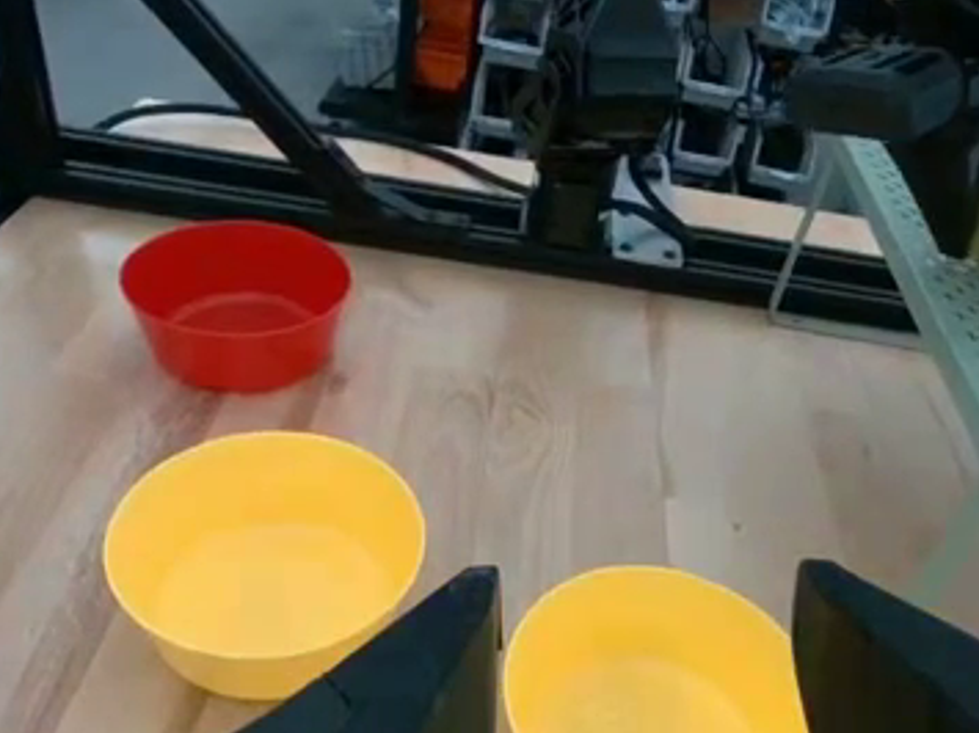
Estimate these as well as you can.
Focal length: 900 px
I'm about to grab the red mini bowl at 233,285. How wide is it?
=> 11.1 cm
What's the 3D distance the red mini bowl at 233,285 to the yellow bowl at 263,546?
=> 20.1 cm
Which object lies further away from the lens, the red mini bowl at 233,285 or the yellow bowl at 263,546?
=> the red mini bowl
